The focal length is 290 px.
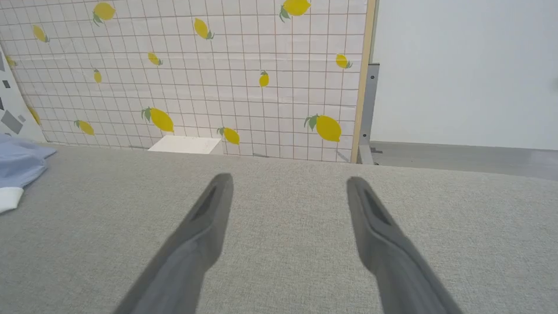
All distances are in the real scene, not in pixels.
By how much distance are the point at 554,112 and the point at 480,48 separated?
1.171ft

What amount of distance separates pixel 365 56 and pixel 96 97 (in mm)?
936

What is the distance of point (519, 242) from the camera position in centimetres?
29.2

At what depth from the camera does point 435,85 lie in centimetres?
97.9

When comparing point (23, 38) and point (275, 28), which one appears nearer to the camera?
point (275, 28)

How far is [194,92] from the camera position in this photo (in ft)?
3.135

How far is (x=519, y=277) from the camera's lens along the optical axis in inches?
10.03

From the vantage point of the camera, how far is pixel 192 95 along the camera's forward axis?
37.86 inches

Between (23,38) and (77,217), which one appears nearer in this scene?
(77,217)

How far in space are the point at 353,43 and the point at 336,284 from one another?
70.6 centimetres

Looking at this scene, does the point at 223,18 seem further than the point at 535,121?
No

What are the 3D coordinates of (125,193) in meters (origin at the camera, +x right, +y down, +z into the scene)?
(-0.201, 0.047, 0.377)

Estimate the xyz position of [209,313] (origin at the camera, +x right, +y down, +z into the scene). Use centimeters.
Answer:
(-5.5, 12.5, 22.9)

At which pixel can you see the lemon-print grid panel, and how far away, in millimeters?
(233, 46), 857 millimeters

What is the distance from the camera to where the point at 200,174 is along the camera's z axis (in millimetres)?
416

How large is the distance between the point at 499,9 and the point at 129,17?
43.98 inches

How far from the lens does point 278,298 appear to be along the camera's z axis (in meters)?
0.240

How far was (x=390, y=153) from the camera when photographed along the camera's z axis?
112.9cm
